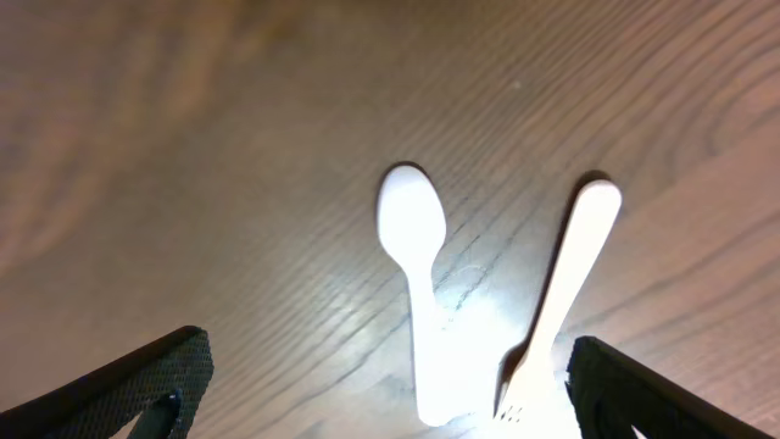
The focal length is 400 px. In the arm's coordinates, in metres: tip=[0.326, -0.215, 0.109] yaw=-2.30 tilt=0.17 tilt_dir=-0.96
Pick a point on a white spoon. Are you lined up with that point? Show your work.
White spoon: at (410, 212)
Spot straight below the gripper: (379, 228)
Gap right in the image ≈ 0.016 m
Gap up in the image ≈ 0.008 m
Image right, in the arm's axes = (cos(yaw), sin(yaw)) = (cos(-2.30), sin(-2.30)) = (-0.666, -0.746)
Image up, in the arm's axes = (-sin(yaw), cos(yaw)) = (0.746, -0.666)
Move = gap right · image right + gap up · image up = 0.016 · (-0.666, -0.746) + 0.008 · (0.746, -0.666) = (-0.005, -0.017) m
Target = tip + move = (0.326, -0.215) + (-0.005, -0.017) = (0.321, -0.232) m
Length of the move = √((-0.005)² + (-0.017)²) = 0.018 m
Lined up (within 0.02 m)? 0.018 < 0.02, so yes
